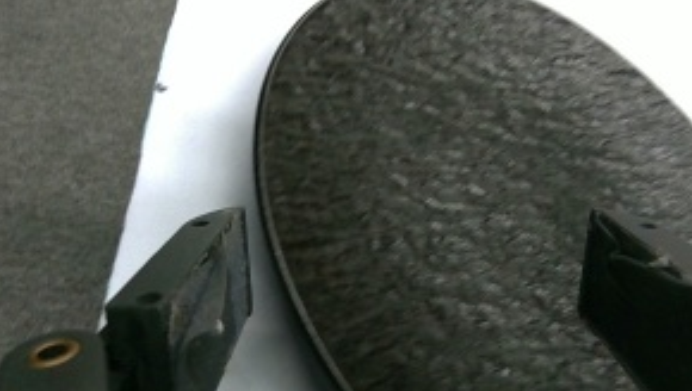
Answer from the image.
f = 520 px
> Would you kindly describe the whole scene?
A large, dark, round item with a rough-textured face and a thin rim rests on a white surface. Two black gripper fingers reach in from the lower left and the right. A grey, carpet-like area runs along the left side.
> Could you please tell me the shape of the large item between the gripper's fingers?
Round, like a disc
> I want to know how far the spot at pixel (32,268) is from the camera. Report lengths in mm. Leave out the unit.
693
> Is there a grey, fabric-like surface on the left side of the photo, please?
Yes, a grey, fabric-like surface is visible on the left.
